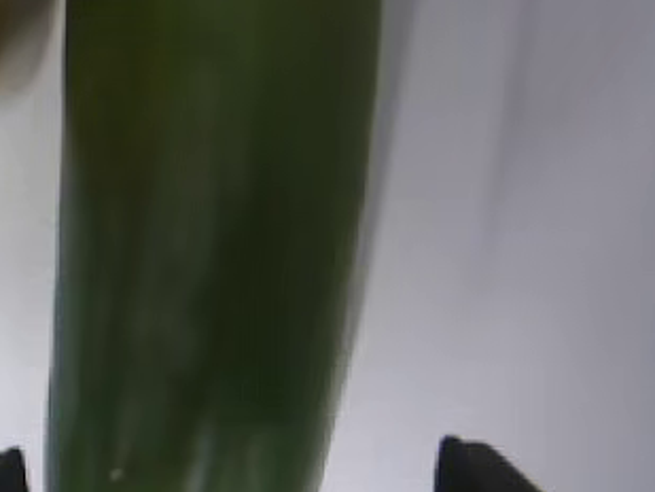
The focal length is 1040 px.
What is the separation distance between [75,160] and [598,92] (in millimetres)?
86

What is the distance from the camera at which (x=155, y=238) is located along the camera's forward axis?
13.9 cm

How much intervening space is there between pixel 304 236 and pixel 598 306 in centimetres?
6.2

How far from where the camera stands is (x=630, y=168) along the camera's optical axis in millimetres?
177

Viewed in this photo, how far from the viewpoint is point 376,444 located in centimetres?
18.5

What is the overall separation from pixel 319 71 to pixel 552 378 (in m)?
0.073

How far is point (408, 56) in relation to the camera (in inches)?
6.89

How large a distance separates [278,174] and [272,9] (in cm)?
2.2

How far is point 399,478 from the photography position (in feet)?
0.608

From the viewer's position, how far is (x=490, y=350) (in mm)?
182

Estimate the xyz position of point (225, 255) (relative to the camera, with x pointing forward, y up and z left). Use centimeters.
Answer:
(14.0, -0.1, 1.4)

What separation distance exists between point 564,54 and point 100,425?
3.74 inches

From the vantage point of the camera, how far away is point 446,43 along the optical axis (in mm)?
175

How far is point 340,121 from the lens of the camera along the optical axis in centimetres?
14.7

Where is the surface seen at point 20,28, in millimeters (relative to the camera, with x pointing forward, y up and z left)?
(174, 37, 52)

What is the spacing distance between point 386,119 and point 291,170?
0.039m

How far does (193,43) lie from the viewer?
137 millimetres

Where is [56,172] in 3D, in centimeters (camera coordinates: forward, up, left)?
(17.8, 1.3, 4.7)
